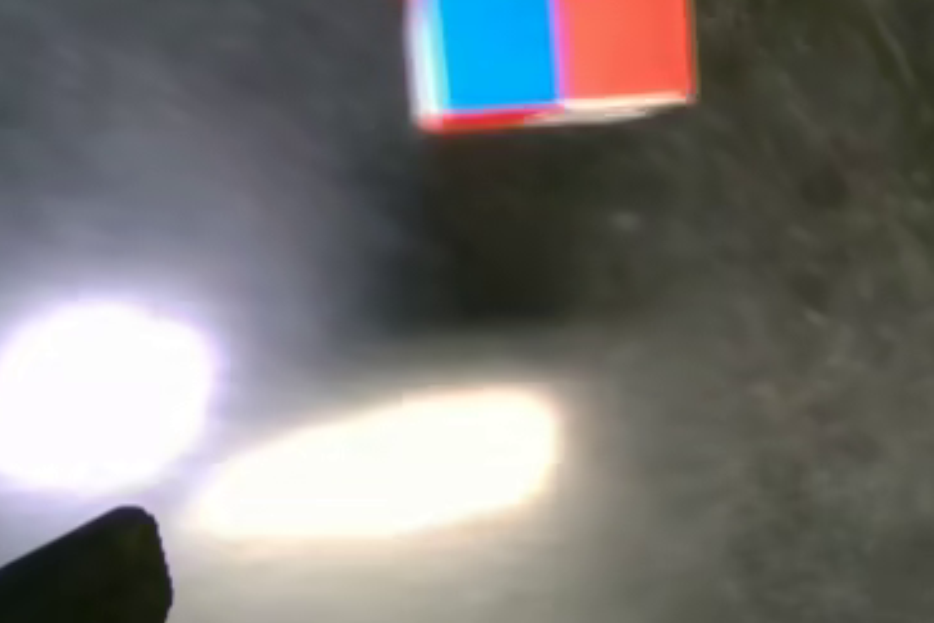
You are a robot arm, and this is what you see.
In its own frame, the gripper should go toward the small multicoloured cube near (550, 26) by zero centimetres to the left and four centimetres up.
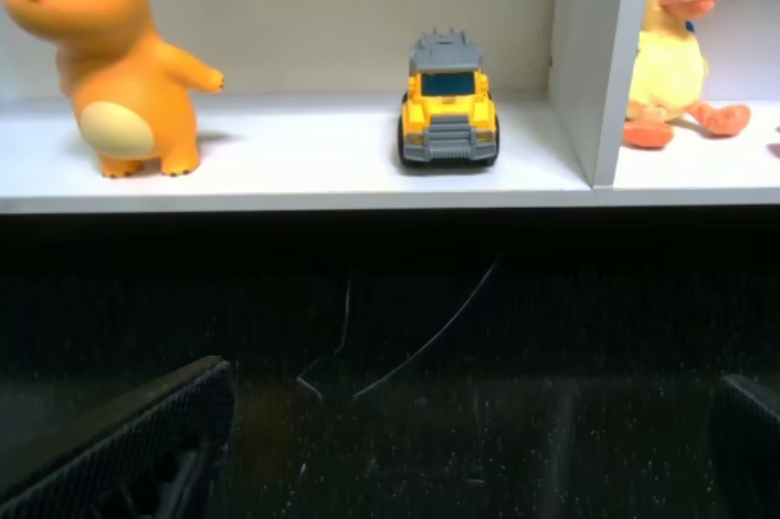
In its own frame, the gripper should go toward the orange toy near (128, 75) by twenty centimetres to the left and four centimetres up.
